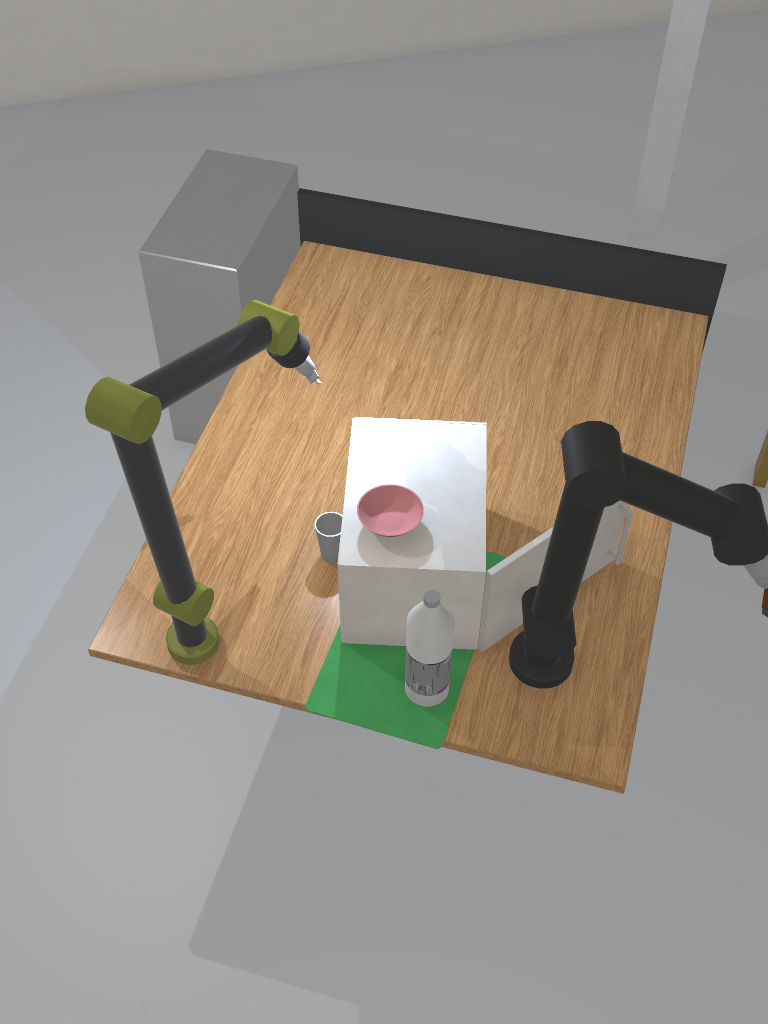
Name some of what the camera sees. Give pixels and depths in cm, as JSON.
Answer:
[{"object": "cup", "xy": [329, 535], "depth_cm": 258.5}]

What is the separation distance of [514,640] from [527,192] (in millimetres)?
2539

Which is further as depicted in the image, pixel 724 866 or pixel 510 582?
pixel 724 866

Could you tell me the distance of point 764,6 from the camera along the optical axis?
532.9cm

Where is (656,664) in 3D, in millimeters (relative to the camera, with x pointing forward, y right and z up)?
(3172, 720, -403)

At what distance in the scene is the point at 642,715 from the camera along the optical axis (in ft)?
10.089

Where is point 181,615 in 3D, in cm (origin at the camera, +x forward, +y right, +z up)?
(229.6, -38.7, -19.8)

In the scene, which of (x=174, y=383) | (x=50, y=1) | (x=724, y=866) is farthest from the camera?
(x=50, y=1)

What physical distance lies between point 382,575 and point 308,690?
301mm

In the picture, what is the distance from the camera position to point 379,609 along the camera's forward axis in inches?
92.66

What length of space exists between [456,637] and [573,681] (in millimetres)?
249

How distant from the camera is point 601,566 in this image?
2.564m

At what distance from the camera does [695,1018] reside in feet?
8.534

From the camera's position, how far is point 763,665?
3171 millimetres

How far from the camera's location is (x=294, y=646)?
2451 millimetres

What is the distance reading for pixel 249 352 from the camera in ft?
7.015

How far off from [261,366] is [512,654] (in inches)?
40.52

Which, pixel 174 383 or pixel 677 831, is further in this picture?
pixel 677 831
